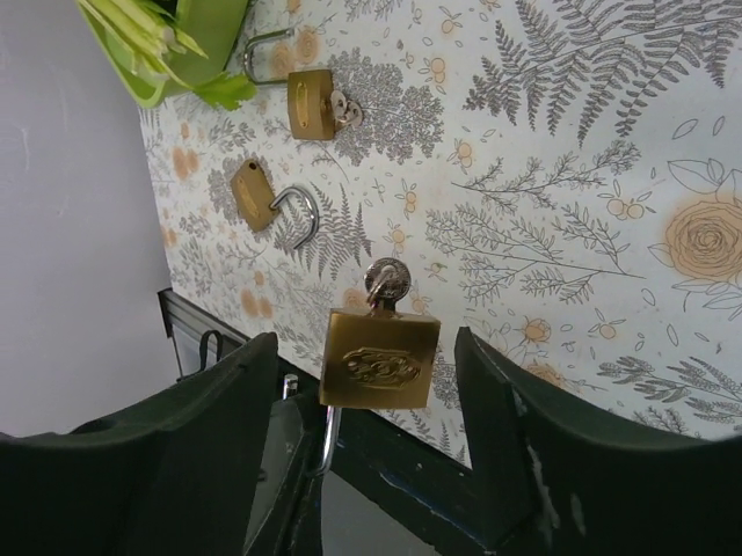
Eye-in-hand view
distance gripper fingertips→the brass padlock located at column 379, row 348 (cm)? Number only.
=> 0.7
